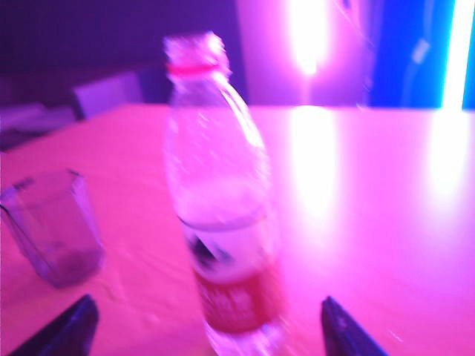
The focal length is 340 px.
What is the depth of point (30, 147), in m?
0.834
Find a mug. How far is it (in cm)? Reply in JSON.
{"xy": [56, 237], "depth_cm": 33.6}
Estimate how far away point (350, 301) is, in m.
0.300
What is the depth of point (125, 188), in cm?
56.5
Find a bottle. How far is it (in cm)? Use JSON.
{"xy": [223, 223], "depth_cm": 20.0}
